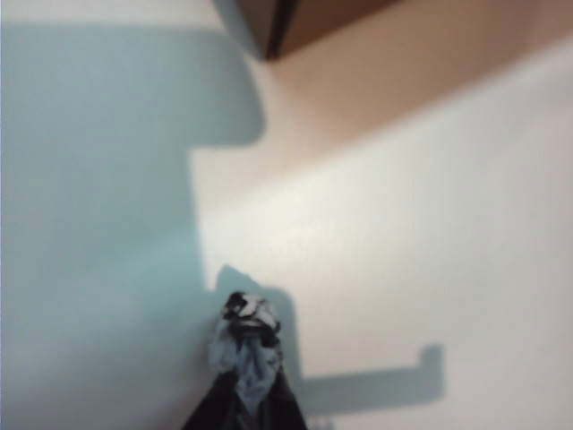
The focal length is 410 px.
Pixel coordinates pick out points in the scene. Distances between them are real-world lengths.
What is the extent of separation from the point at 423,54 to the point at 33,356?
0.136 meters

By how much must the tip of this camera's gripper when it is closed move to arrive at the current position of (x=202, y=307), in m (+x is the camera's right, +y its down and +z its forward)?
(-0.017, -0.012, 0.020)

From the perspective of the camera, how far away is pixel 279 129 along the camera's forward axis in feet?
0.368

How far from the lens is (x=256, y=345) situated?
103mm

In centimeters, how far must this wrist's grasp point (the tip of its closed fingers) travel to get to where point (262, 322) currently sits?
1.6

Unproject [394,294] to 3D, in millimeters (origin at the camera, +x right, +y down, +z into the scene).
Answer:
(31, 24, 124)

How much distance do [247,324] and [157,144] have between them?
5.3cm

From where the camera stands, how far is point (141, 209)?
10.9cm

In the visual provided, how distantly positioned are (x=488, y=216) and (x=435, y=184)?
21 mm

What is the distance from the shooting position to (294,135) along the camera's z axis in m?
0.113

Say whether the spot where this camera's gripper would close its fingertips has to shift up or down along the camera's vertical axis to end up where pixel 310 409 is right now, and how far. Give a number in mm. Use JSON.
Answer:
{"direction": "down", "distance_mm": 21}

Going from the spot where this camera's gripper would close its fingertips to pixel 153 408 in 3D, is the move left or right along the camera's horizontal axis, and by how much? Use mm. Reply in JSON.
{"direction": "left", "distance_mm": 31}

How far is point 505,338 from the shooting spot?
0.133 meters

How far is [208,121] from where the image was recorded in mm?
109

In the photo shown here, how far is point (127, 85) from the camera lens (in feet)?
0.342

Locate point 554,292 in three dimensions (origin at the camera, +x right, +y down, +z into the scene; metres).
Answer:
(0.085, 0.025, 0.133)

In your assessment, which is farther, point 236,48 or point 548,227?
point 548,227

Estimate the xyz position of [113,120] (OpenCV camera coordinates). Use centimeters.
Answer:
(-4.6, -2.5, 10.5)

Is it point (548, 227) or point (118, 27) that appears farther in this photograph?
point (548, 227)

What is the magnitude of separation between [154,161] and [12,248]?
0.139 ft

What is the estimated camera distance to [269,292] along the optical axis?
4.64 inches

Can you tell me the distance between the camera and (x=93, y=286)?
0.360 feet

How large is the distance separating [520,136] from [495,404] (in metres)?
0.087

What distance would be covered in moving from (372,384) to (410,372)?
0.013 meters
